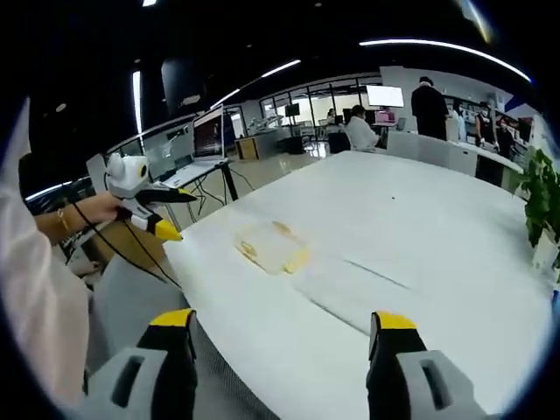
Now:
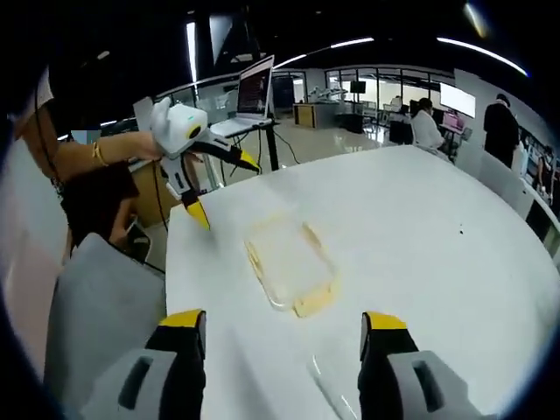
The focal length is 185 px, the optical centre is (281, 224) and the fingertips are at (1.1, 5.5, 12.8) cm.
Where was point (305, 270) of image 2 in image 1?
[283, 248]
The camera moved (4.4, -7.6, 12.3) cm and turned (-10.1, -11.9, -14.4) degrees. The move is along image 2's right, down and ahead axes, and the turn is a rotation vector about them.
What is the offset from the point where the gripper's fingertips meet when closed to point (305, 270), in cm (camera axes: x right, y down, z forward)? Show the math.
In image 1: (283, 248)
Lens distortion: small
Corrected for the turn = (283, 248) rotated by (10.1, 11.9, 14.4) degrees = (320, 220)
Disparity in y = 220 - 270 = -50 px
Pixels from centre = 220 - 224 = -4 px
Depth = (focal length * move down - pixels from centre * move ahead) / disparity = (185 * (-7.6) - (-4) * 12.3) / (-50) = (-1406 - (-49.2)) / (-50) = -1356.8 / (-50) = 27.1 cm
Right of the camera: about 3.6 cm
Down from the camera: about 7.1 cm
From the fingertips = (right, down, depth) - fingertips = (3.6, 7.1, 27.1) - (1.1, 5.5, 12.8) = (2.5, 1.6, 14.3) cm
Between the fingers? no
